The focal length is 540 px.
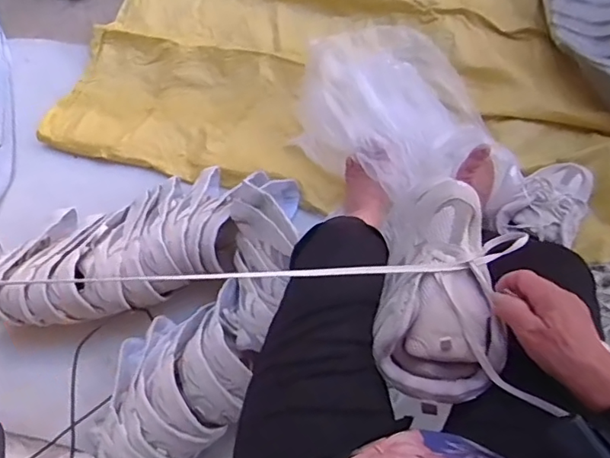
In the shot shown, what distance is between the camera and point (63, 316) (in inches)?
34.59

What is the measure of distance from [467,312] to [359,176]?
47.1 cm

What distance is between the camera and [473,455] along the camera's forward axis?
0.50 m

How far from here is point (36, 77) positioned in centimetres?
115.9

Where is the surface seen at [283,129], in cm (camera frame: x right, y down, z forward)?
(-4.3, -20.1, 108.8)

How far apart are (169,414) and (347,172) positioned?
511 millimetres

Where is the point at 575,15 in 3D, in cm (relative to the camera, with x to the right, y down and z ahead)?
(57.6, -45.5, 117.6)

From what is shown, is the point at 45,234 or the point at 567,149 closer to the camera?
the point at 45,234

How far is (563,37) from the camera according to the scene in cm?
118.6

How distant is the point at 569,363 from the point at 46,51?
3.927ft

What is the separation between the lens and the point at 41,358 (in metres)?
1.01

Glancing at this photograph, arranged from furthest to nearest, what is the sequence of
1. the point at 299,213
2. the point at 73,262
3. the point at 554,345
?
1. the point at 299,213
2. the point at 73,262
3. the point at 554,345

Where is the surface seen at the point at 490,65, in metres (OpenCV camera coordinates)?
(0.391, -0.345, 1.161)

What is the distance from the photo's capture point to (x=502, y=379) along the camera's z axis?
524 millimetres

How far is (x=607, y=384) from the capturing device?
44.1 centimetres

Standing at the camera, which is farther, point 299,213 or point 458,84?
point 458,84

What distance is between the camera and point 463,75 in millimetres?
1180

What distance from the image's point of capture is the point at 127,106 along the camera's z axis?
43.54 inches

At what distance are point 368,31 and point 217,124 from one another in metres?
0.36

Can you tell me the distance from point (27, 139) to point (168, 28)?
38.6 centimetres

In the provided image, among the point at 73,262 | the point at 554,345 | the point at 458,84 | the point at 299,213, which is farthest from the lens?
the point at 458,84

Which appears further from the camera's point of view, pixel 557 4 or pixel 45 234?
pixel 557 4

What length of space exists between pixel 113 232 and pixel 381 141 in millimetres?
492
